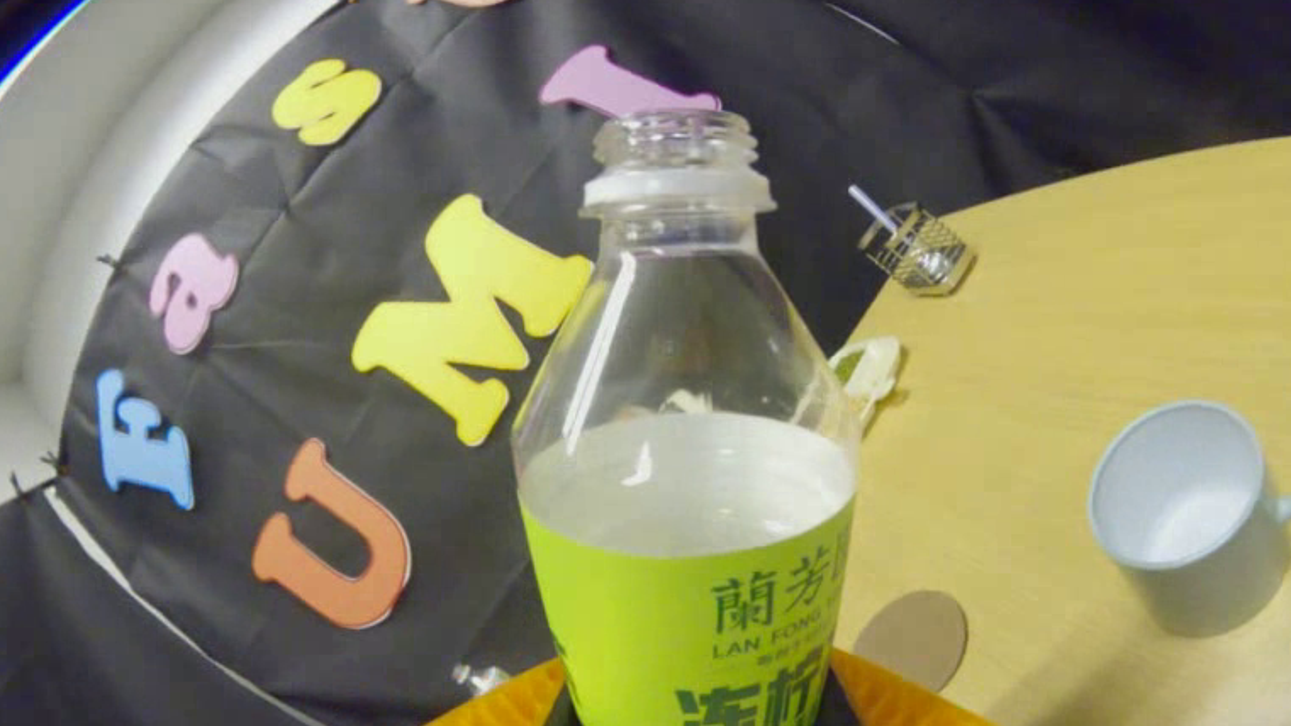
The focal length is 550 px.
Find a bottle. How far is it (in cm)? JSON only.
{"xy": [689, 426], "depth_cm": 7.7}
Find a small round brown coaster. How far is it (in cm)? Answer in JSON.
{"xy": [915, 633], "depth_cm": 31.5}
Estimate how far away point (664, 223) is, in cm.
8.0
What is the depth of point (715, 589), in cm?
7.5
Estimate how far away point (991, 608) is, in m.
0.277
